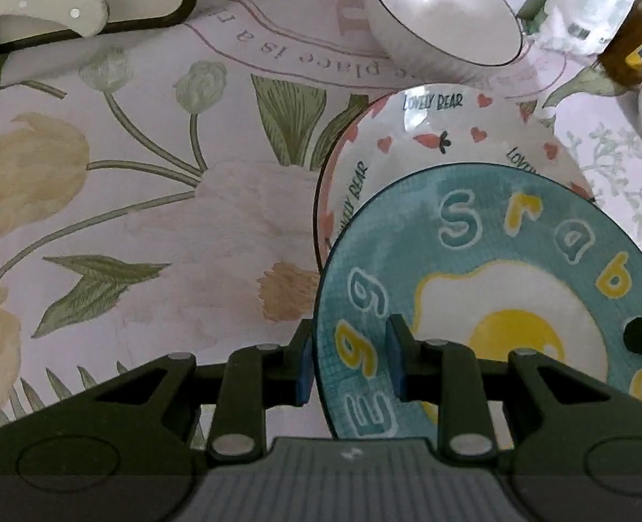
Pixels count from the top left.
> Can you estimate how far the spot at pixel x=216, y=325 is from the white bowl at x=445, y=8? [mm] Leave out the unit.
273
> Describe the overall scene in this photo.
A dark gripper reaches over a table covered with a floral cloth, its jaws near a teal plate decorated with a fried egg and letters. A white plate with red hearts lies partly under the teal one, and a white bowl sits behind them. Other partly visible items are at the top edges of the view.
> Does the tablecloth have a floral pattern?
Yes, it is printed with flowers and green leaves.
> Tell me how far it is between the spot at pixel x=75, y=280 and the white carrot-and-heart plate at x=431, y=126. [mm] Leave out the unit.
223
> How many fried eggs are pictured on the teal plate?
One fried egg
